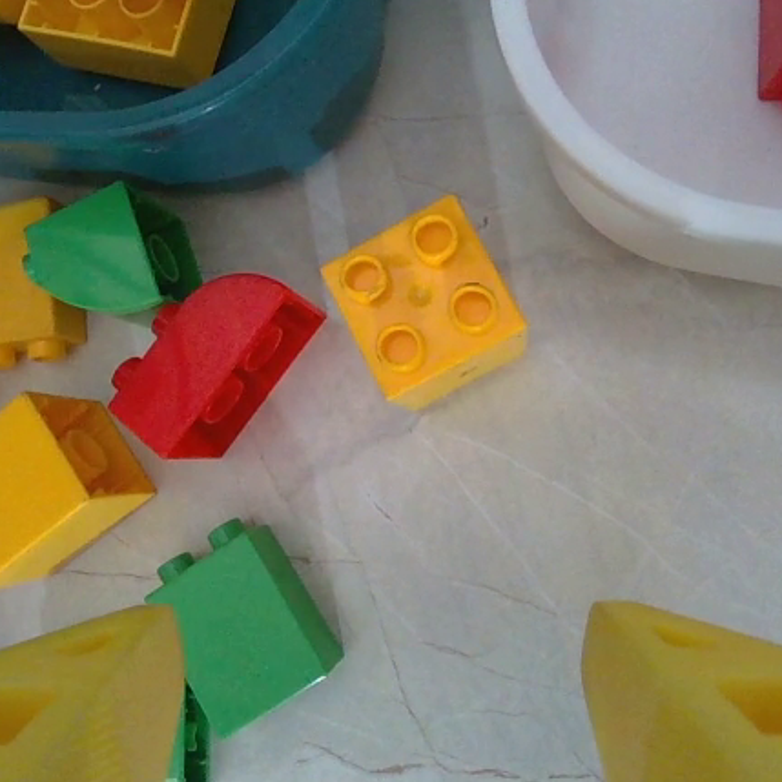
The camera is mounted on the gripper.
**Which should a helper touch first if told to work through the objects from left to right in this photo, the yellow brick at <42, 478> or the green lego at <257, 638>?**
the yellow brick

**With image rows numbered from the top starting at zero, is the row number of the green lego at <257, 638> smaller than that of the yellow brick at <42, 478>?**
no

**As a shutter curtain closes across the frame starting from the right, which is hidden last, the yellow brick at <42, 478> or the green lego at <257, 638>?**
the yellow brick

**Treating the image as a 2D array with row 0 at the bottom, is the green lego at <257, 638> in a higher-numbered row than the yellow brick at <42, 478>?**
no

